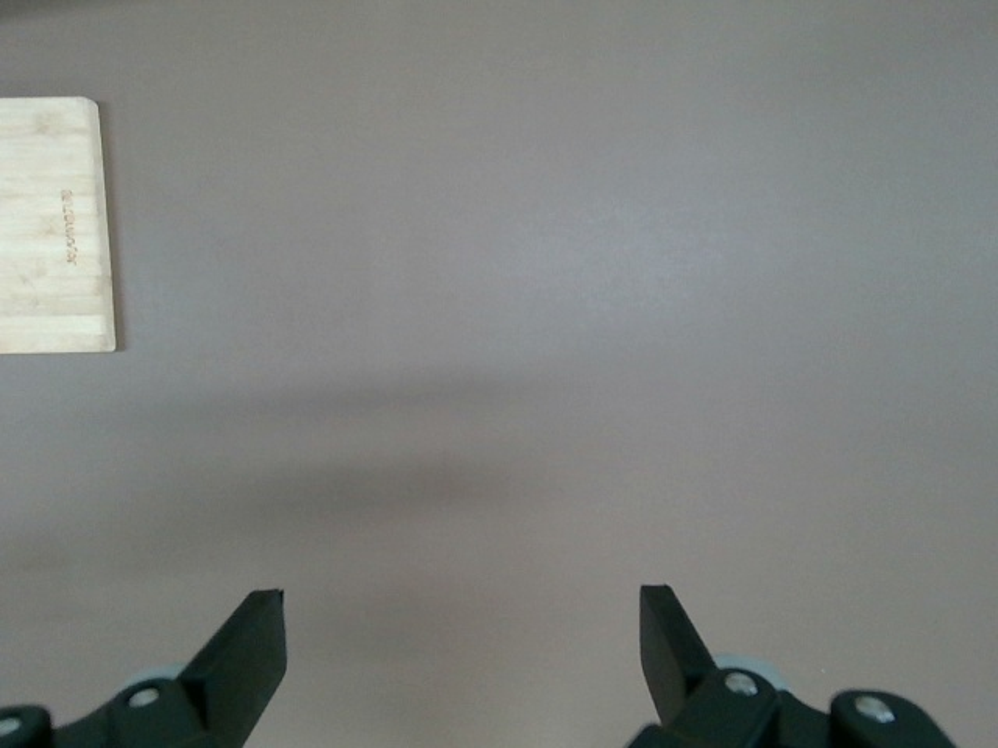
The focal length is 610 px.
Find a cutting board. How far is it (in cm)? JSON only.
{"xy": [56, 299], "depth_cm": 56.9}
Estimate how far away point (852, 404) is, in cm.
57.2
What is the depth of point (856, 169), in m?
0.550
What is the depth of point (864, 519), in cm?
58.3
